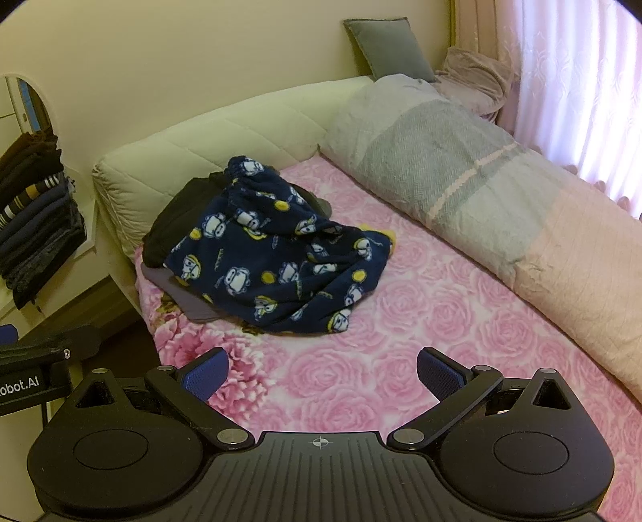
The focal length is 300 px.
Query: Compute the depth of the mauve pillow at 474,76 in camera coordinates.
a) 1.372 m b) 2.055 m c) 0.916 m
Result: a
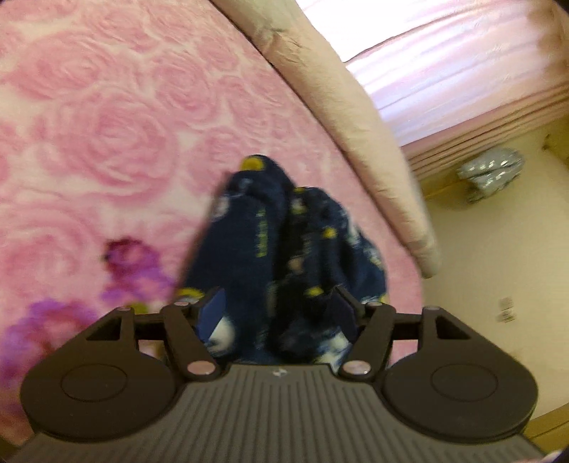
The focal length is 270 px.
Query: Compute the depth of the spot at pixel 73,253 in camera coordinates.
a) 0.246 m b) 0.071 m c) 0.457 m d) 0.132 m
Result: d
